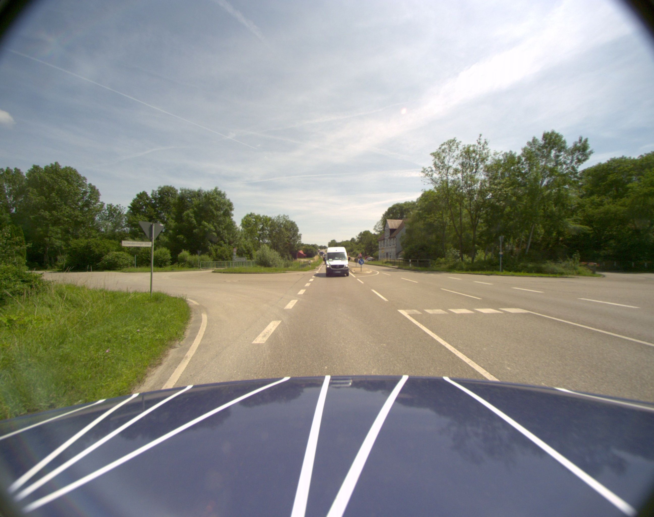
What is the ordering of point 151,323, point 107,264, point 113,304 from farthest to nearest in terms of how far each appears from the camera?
point 107,264 → point 113,304 → point 151,323

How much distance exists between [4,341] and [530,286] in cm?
2042

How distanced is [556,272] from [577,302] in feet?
59.3

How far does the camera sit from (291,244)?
65.3 metres

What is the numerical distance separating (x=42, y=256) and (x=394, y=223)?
97504 millimetres

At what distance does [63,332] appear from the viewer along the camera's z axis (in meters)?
4.98

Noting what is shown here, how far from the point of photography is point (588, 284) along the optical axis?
1455cm

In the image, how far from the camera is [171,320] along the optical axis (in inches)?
223

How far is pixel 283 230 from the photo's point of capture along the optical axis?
55026mm

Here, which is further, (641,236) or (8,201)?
(8,201)

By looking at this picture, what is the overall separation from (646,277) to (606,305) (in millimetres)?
21678

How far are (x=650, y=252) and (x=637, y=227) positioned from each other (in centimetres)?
418

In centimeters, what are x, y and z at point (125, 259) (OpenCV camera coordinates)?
(-3505, -33, 3975)

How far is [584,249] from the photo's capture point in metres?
30.7

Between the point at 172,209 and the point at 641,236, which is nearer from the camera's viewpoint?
the point at 641,236

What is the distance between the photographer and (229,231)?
4348 cm

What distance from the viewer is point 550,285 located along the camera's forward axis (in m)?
13.6

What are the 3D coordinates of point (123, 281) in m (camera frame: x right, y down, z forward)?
(-15.80, 1.60, 17.73)

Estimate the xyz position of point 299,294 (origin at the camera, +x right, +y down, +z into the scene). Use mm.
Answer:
(-1366, 1593, 11019)

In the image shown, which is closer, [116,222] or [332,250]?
[332,250]

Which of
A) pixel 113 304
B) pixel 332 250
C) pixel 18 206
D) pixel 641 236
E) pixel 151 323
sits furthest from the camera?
pixel 18 206

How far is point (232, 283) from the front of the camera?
52.6ft

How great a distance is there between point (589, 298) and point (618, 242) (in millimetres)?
31957
